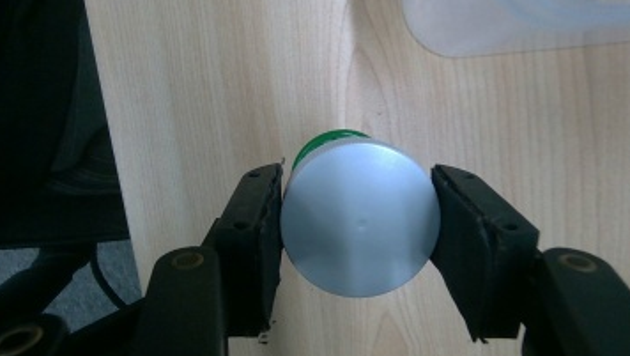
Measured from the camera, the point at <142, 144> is 8 inches away.
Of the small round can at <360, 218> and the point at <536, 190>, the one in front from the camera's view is the small round can at <360, 218>.
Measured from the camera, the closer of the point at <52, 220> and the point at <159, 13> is the point at <159, 13>.
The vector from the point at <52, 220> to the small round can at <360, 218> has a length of 15 inches.
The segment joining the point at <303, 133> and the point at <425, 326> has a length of 5 inches.
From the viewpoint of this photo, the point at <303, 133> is 8 inches away.
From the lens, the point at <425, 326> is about 9 inches away.
